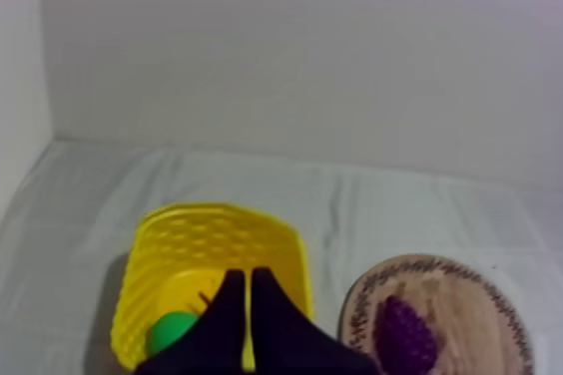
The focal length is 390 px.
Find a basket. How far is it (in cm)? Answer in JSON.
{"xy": [203, 244], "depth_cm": 50.6}
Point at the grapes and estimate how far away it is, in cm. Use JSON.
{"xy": [406, 333], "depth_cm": 42.2}
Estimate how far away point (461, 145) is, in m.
0.71
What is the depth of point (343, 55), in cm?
62.5
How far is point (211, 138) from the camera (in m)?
0.73
